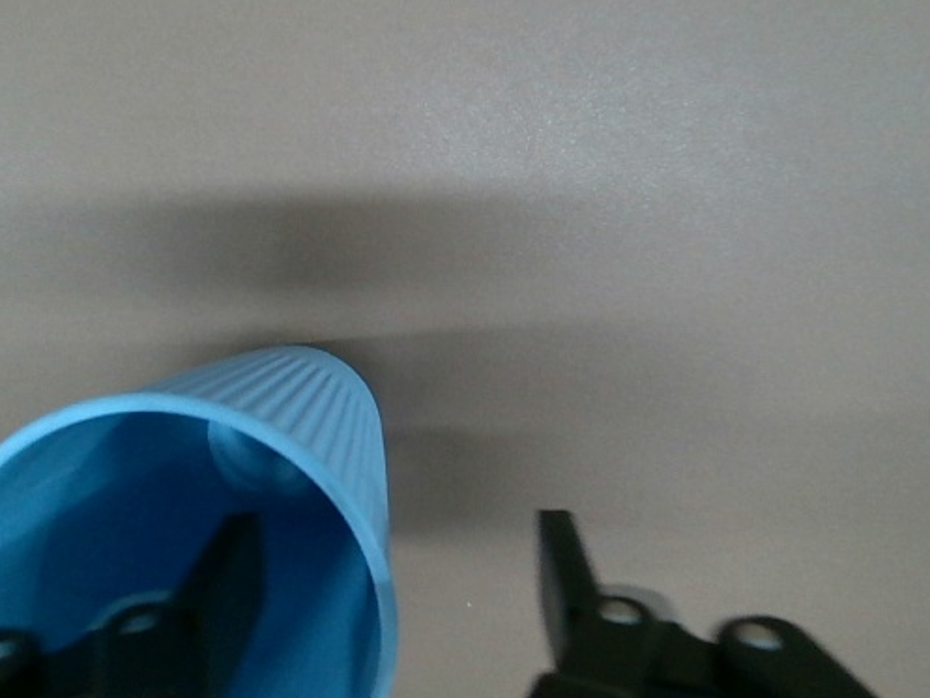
What's the distance to the cup near 262,425 from the camera position? Use inches. 4.9
Work out how much the end effector should move sideways and vertically to point at the cup near 262,425. Use inches. left 0.8 and up 1.5
